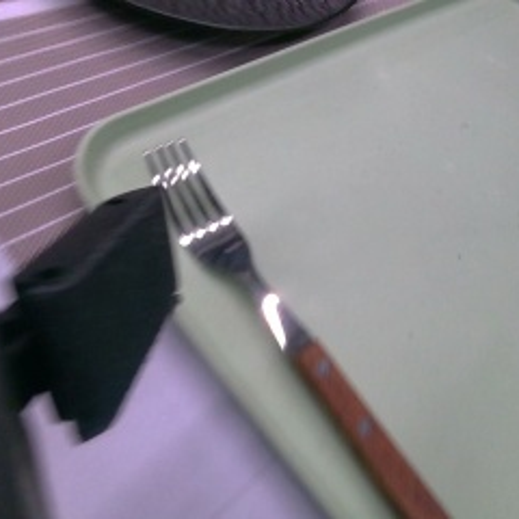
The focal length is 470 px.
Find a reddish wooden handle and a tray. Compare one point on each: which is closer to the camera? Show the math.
Reddish wooden handle: at (405, 489), depth ≈ 17.3 cm
Tray: at (394, 141), depth ≈ 26.4 cm
Depths: 17.3 < 26.4
Closer: reddish wooden handle
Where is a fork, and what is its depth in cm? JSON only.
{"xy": [213, 238], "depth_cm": 20.3}
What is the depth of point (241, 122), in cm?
23.8
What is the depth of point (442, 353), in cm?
21.2
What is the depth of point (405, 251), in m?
0.231
